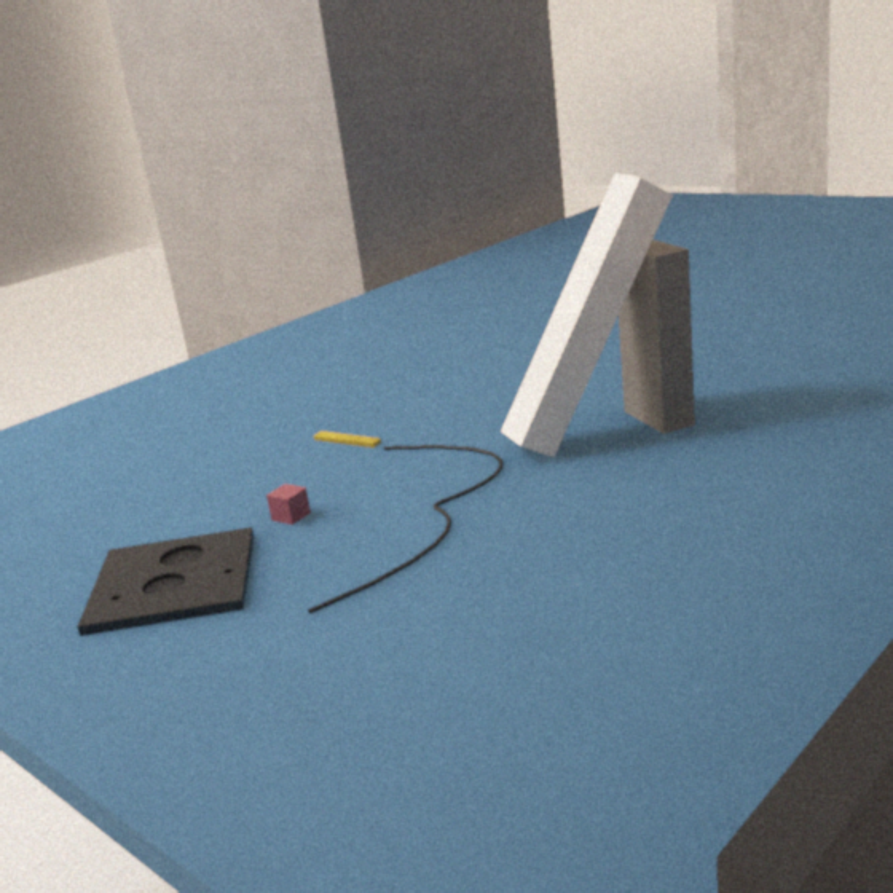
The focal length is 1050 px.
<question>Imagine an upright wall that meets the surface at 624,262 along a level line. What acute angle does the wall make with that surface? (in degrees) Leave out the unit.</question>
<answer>0</answer>
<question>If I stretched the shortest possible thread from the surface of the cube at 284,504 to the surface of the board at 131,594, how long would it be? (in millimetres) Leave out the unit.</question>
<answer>27</answer>
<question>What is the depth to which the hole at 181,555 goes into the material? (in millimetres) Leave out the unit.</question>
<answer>5</answer>
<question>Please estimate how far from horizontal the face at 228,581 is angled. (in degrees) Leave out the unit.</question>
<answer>1</answer>
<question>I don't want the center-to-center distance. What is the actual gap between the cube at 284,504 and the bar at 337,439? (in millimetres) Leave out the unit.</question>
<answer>134</answer>
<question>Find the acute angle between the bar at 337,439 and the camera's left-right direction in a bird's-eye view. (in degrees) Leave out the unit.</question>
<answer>32</answer>
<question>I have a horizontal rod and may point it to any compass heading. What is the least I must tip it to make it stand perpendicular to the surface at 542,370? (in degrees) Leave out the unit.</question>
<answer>32</answer>
